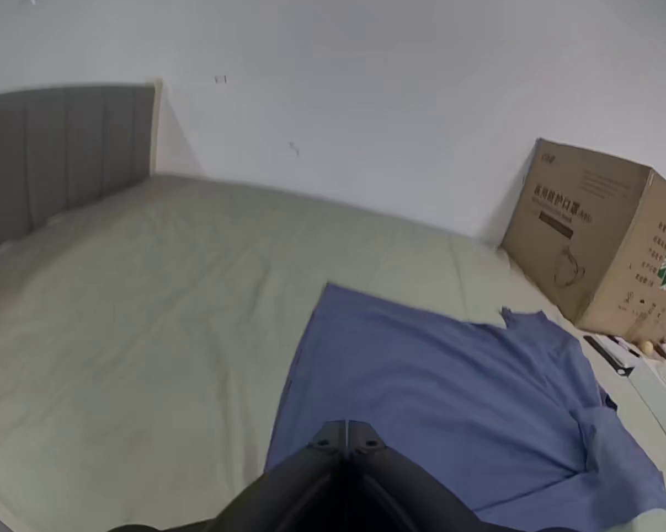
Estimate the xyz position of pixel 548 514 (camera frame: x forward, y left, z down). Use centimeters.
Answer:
(21.9, -24.3, 27.8)

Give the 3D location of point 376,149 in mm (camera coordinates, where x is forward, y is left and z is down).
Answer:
(1122, -157, -441)

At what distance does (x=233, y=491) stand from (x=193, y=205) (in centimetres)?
81.6

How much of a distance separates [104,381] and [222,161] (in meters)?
1.05

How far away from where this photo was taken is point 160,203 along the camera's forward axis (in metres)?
0.84

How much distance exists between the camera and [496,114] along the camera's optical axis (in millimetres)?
1018

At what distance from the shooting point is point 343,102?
1.05 m

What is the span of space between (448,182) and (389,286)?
710 millimetres

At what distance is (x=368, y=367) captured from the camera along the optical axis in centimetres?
40.7

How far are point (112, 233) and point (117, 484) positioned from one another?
1.953 feet

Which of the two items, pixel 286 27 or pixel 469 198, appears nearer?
pixel 286 27

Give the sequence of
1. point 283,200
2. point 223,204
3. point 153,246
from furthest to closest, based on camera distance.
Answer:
1. point 283,200
2. point 223,204
3. point 153,246

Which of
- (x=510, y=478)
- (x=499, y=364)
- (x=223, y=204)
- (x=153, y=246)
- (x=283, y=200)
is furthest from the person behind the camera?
(x=283, y=200)

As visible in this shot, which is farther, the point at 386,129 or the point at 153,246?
the point at 386,129

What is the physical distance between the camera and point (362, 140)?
1.11 metres

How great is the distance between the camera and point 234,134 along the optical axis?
1.12m

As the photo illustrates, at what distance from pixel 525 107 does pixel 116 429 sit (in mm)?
1465

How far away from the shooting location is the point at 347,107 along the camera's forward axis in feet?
3.48

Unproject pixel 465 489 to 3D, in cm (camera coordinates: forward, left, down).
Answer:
(25.4, -13.8, 23.5)

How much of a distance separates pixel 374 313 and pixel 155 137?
3.818 ft

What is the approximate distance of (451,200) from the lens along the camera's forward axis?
3.889 feet

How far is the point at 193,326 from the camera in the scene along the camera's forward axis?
418 mm

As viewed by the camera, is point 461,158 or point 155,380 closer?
point 155,380
